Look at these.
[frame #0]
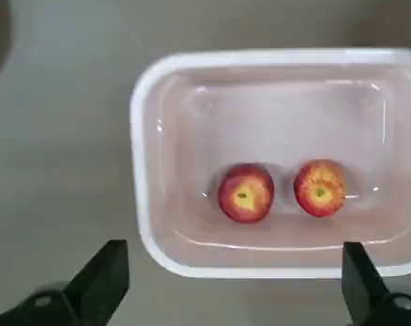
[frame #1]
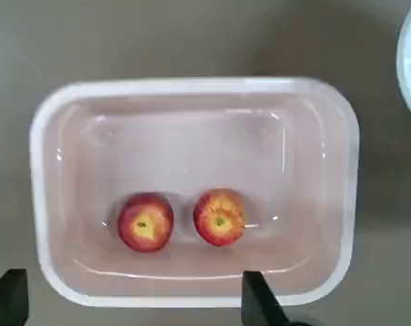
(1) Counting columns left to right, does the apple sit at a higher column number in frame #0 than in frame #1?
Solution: yes
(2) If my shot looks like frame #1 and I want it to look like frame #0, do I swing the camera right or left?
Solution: left
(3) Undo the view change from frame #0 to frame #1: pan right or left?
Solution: left
